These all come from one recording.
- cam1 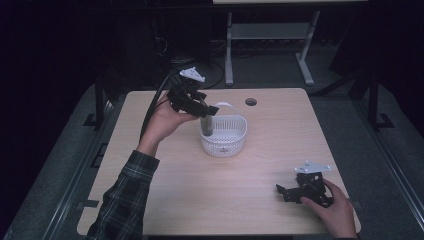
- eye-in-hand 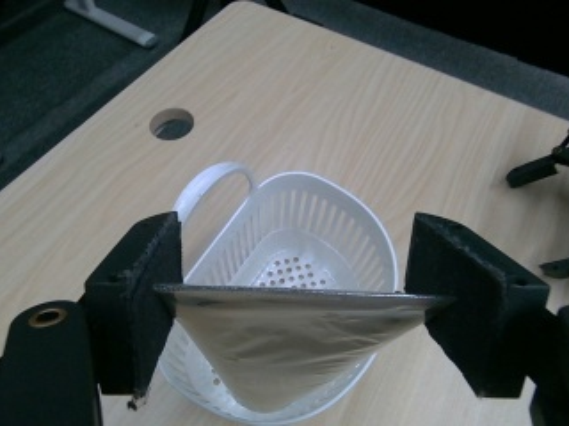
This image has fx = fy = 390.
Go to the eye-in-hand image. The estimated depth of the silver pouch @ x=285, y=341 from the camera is 87 millimeters.
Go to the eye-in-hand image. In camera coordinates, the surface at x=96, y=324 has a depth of 67 millimeters.
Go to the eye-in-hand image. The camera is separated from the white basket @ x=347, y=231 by 289 millimeters.
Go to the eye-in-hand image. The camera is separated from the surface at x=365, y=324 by 80 millimeters.
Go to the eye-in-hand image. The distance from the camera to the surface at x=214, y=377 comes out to 268 millimeters.
